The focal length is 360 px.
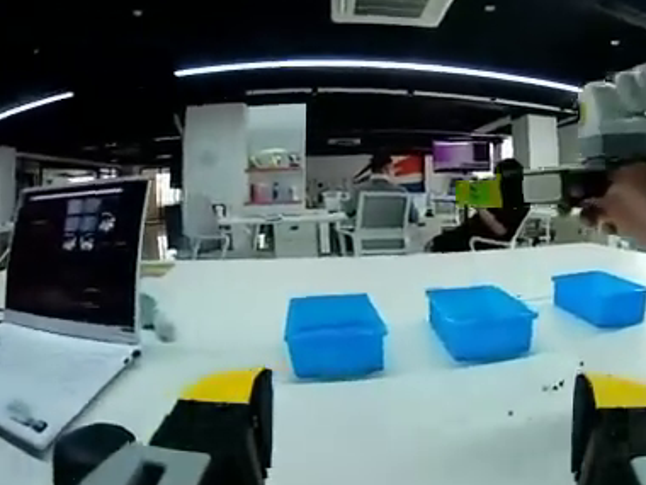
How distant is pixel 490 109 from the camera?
164.31 inches

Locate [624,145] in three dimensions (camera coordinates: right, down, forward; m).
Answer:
(0.214, -0.068, 0.183)

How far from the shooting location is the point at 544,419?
0.832ft

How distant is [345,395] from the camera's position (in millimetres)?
359

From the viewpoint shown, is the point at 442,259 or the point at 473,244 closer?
the point at 442,259

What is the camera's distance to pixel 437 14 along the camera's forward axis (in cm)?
232.2

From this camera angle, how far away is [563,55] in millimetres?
2745

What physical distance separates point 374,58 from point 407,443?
384.7 centimetres

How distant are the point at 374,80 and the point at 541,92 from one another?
2.198 meters

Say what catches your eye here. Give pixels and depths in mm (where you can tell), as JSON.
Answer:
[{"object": "black mouse", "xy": [90, 450]}, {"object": "white table", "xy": [403, 453], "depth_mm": 254}, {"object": "open laptop", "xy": [73, 283]}]

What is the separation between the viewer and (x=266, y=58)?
358.7cm

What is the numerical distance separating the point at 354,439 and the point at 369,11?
2.896 metres

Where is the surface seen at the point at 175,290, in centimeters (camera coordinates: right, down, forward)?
(-36.2, 11.8, 81.6)

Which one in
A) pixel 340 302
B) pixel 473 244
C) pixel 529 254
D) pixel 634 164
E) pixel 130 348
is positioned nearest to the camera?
pixel 634 164

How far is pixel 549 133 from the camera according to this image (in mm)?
3963

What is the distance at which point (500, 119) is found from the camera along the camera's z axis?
4.191 m

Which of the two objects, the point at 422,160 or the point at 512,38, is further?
the point at 422,160

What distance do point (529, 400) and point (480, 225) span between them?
227.2cm
